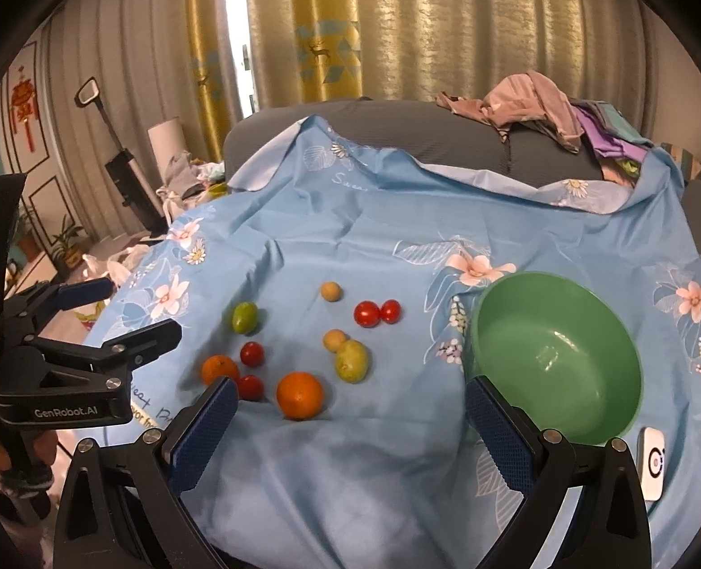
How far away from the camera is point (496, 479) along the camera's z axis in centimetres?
17.3

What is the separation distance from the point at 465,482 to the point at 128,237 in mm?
2193

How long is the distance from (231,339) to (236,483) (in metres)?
0.178

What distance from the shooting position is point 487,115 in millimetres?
531

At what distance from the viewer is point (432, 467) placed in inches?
7.02

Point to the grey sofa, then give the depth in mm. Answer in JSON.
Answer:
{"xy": [399, 125], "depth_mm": 571}

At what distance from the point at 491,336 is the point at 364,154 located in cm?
46.7

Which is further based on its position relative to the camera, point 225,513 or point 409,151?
point 409,151

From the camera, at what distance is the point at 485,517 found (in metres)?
0.149

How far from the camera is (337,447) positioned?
0.655 feet

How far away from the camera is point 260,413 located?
0.752ft

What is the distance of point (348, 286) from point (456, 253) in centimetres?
15.8

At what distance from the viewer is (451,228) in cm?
46.9

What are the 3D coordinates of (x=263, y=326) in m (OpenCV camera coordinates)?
(-0.111, 0.053, 0.338)

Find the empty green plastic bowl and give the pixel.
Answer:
(623, 349)

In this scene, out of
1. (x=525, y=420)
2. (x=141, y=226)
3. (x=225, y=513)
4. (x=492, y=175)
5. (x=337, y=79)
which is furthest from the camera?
(x=141, y=226)

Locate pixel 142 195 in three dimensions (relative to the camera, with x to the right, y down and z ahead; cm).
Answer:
(-106.6, -47.3, 107.0)

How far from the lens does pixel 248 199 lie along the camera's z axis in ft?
1.925

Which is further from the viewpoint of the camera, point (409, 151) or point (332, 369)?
point (409, 151)
